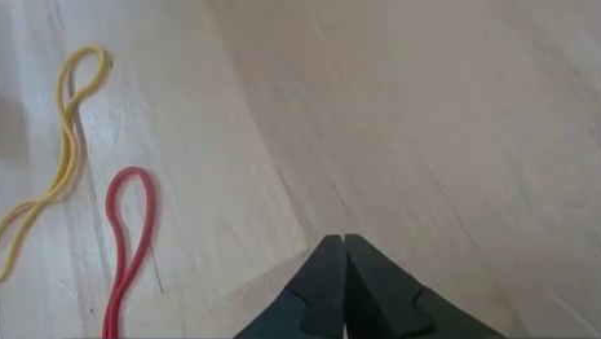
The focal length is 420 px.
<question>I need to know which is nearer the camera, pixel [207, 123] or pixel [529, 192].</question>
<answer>pixel [529, 192]</answer>
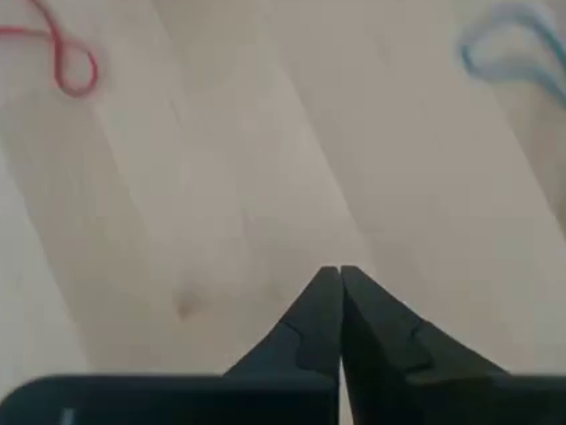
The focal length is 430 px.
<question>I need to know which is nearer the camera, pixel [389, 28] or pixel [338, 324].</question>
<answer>pixel [338, 324]</answer>
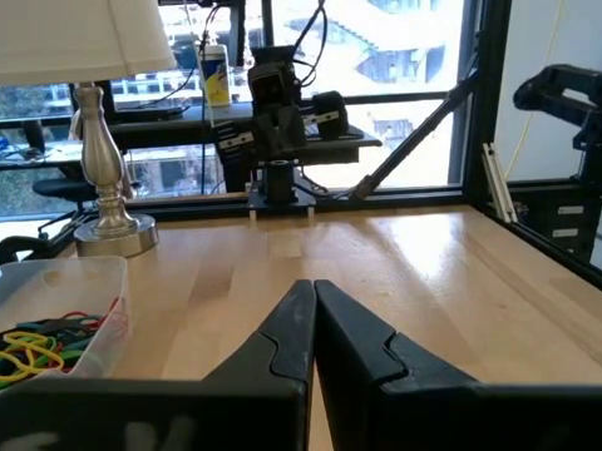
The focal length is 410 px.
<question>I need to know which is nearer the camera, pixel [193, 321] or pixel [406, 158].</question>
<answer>pixel [193, 321]</answer>
